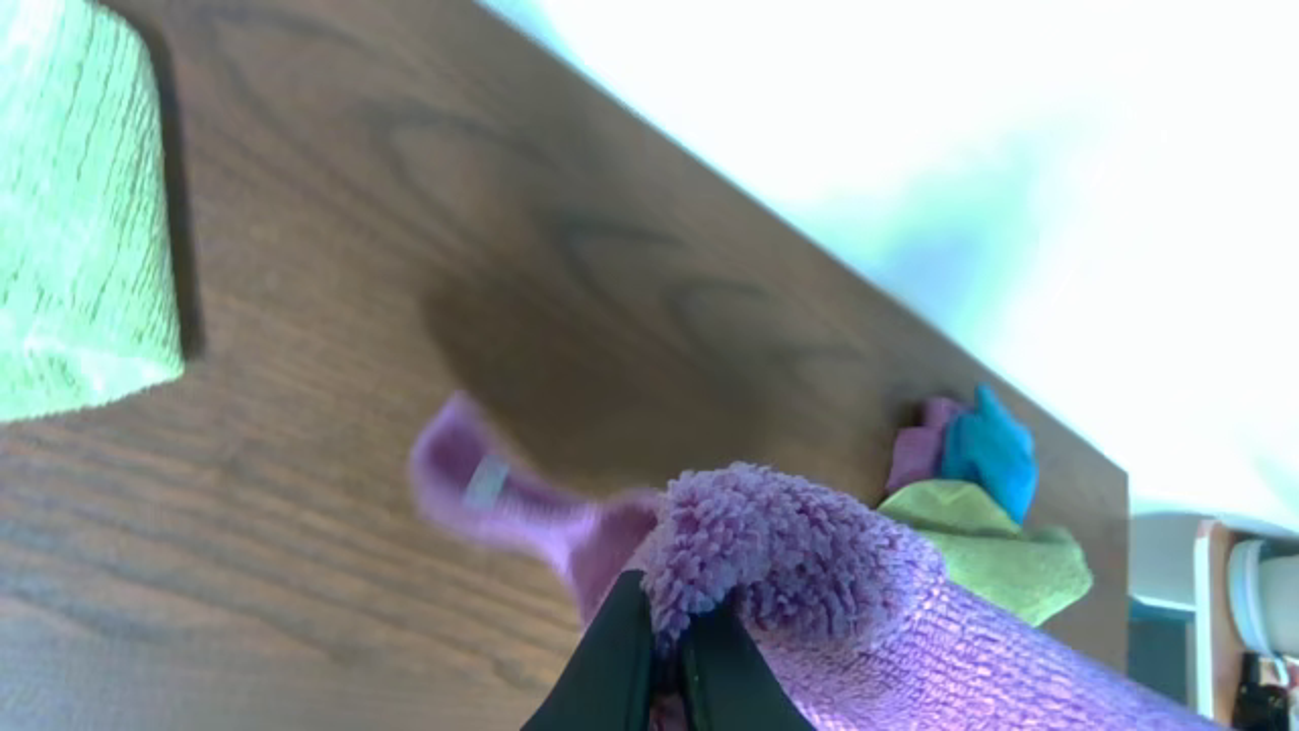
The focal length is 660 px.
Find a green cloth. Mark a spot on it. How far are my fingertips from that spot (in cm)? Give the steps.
Where the fingertips would meet: pixel (648, 600), depth ≈ 9.5 cm
Green cloth: pixel (1021, 567), depth ≈ 51.1 cm
Ahead = object depth - fingertip depth = 51.1 - 9.5 = 41.6 cm
Right of the fingertips ≈ 28.7 cm
Down from the fingertips ≈ 12.3 cm
Straight-line distance = √(ahead² + right² + down²) = √(41.6² + 28.7² + 12.3²) = 52.0 cm
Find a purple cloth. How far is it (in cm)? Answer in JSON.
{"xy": [918, 445], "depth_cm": 55.8}
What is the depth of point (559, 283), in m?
0.39
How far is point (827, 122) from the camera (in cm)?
44.6
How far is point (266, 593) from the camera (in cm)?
28.3
